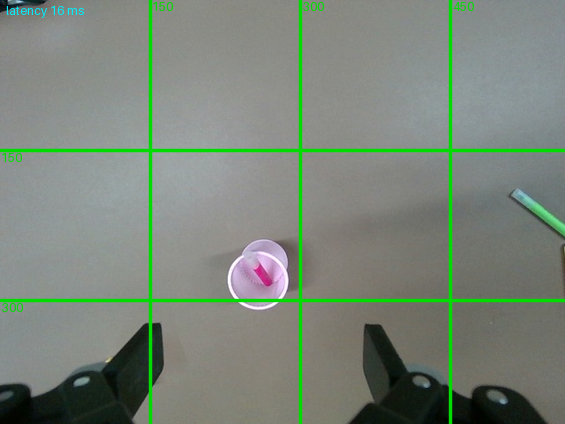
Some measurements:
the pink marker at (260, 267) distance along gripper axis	36.3cm
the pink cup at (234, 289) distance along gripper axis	35.1cm
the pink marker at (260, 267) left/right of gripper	Left
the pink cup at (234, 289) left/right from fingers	Left 6.7cm
